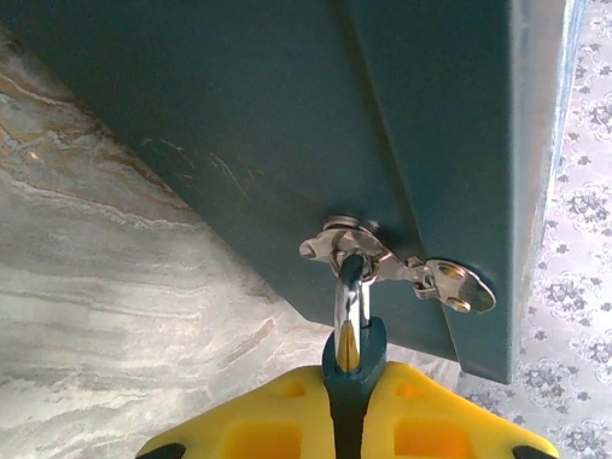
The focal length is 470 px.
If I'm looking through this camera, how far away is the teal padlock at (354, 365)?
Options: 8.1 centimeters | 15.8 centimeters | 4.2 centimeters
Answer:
8.1 centimeters
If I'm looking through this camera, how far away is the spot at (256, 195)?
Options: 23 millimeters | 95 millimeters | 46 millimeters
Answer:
95 millimeters
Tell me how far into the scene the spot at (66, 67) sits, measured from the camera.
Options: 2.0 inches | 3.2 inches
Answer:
3.2 inches
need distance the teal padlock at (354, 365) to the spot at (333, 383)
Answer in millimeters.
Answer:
5 millimeters
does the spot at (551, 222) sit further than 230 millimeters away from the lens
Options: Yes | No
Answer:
Yes
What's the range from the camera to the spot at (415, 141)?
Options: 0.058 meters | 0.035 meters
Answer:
0.058 meters
